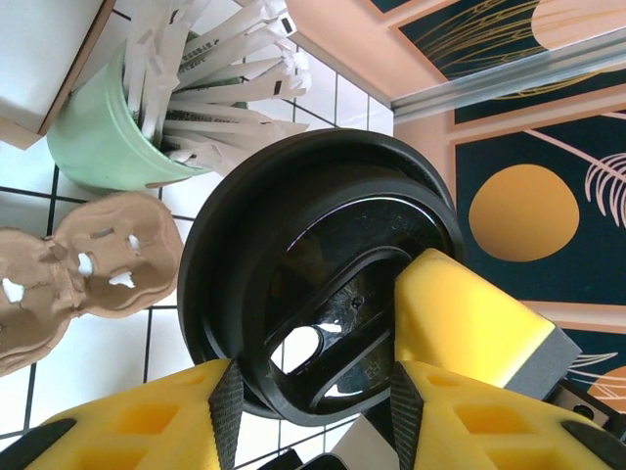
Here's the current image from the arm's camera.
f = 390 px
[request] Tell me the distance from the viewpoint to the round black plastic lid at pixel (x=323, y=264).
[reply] 10 centimetres
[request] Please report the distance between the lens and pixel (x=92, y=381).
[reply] 36 centimetres
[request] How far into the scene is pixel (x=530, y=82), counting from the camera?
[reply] 70 centimetres
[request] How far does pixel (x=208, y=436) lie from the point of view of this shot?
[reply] 7 centimetres
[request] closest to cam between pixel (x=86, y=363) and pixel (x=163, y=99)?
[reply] Pixel (x=163, y=99)
